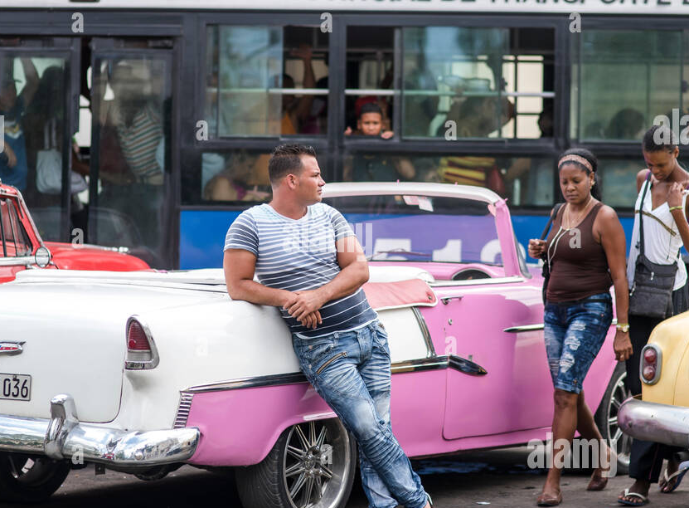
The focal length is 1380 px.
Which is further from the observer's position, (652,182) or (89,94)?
(89,94)

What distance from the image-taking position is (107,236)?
1103 cm

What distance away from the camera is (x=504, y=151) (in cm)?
1078

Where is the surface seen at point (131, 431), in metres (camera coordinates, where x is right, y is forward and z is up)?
(-0.83, 5.35, -0.69)

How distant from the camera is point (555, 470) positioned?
6906 mm

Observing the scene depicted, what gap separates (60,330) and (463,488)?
282 cm

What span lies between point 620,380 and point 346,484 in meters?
2.24

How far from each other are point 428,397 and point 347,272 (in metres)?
0.99

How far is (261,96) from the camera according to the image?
10.9 meters

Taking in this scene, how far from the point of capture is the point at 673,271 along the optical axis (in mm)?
7115

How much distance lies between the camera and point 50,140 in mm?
11020

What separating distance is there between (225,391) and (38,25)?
624cm

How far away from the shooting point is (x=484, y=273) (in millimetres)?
7482

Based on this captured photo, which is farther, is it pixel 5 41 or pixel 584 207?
pixel 5 41

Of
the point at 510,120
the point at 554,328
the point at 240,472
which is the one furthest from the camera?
the point at 510,120

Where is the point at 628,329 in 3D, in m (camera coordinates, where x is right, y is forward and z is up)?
(1.46, 7.07, -0.39)

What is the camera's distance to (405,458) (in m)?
5.88

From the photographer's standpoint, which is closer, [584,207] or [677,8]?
[584,207]

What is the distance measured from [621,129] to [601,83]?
0.39m

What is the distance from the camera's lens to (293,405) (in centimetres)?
586

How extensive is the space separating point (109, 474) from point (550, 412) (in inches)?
99.2

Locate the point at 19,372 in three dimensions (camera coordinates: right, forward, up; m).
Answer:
(-1.34, 5.64, -0.49)

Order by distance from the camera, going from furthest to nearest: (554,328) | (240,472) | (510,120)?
(510,120) > (554,328) > (240,472)
